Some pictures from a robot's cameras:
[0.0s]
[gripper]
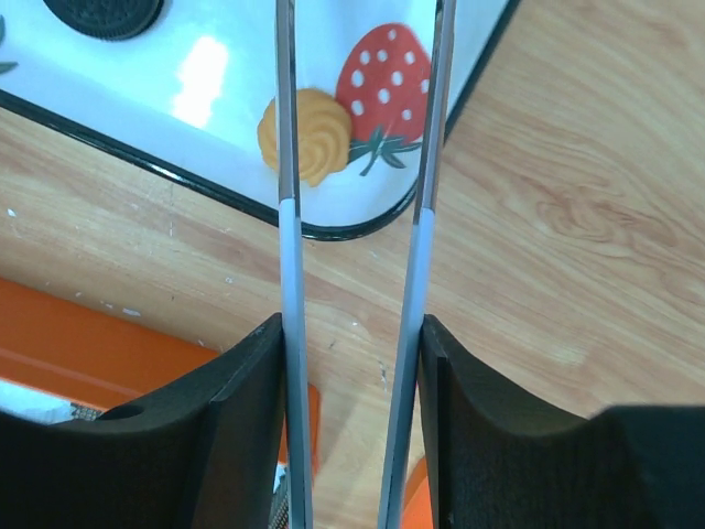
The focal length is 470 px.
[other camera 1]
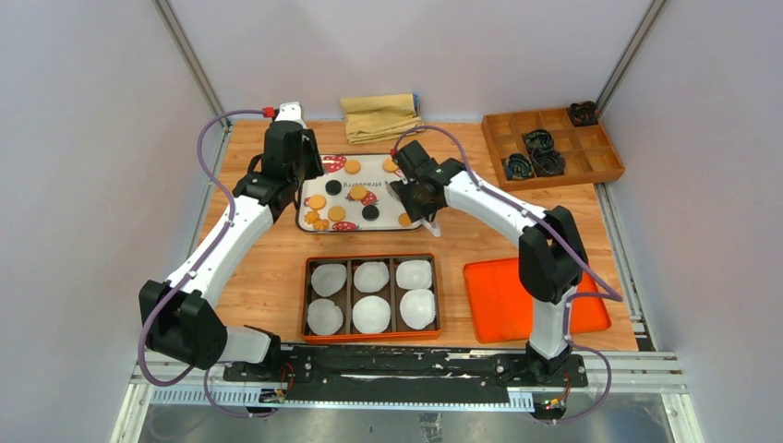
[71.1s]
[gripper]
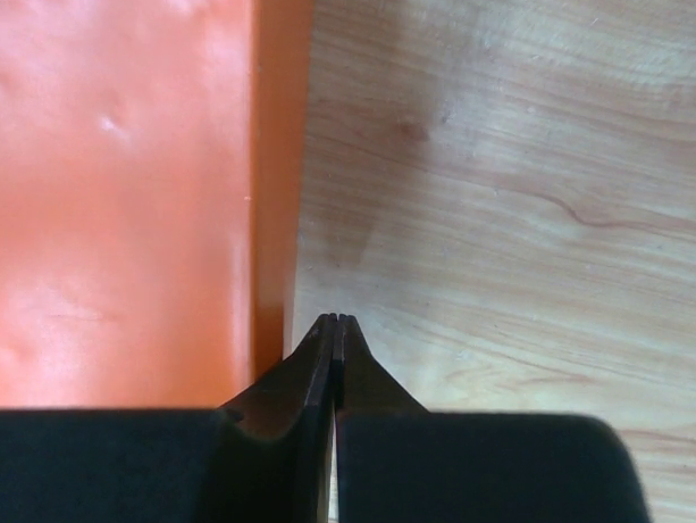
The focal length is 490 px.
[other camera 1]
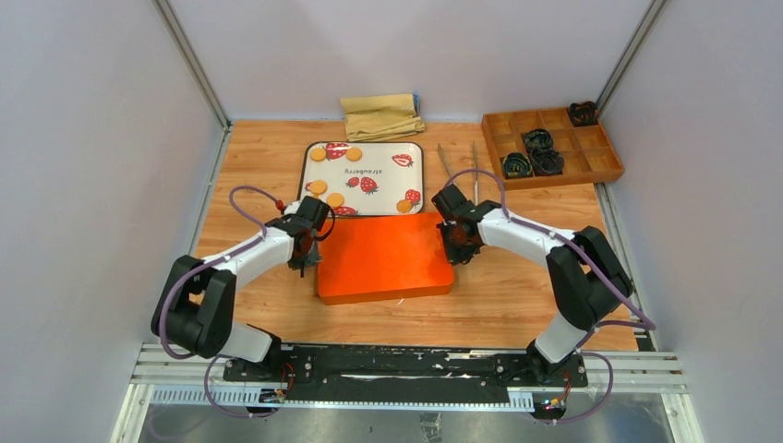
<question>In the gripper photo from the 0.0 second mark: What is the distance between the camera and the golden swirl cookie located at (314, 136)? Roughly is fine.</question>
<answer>about 20cm</answer>
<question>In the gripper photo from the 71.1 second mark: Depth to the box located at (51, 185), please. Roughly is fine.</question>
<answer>about 14cm</answer>
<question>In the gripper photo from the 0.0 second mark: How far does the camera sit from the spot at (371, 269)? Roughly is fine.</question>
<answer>about 24cm</answer>
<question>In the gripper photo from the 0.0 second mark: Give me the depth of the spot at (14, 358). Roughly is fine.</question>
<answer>about 20cm</answer>
